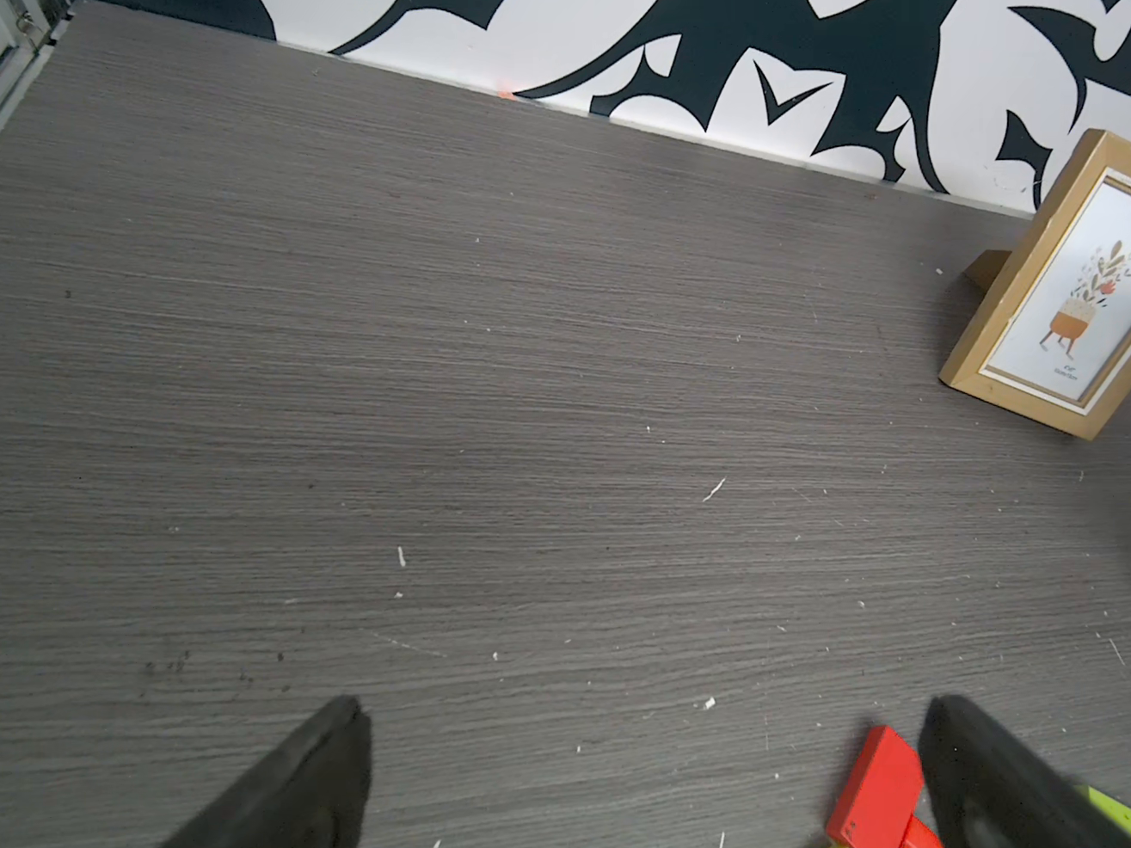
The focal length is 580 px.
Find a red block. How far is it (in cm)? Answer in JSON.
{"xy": [873, 791], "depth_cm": 29.4}
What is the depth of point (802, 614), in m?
0.346
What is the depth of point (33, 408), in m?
0.281
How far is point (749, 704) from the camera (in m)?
0.312
